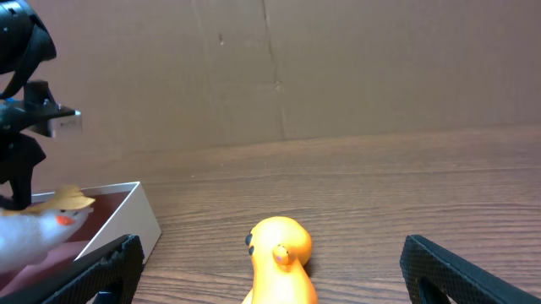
What's the forward offset of the plush duck seen at (36,228) from the fingertips along the tool axis in inches? Answer in JSON. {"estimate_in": 6.8}
Give the lateral move that would center the gripper on the plush duck seen at (36,228). (Unit: inches) Answer in JSON. Use signs: + is right. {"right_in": -10.5}
Should the hand be moved left or right to match up with the orange toy? Answer in JSON. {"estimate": "right"}
Still short of the orange toy after the jaws advance 4in straight ahead? Answer in JSON. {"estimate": true}
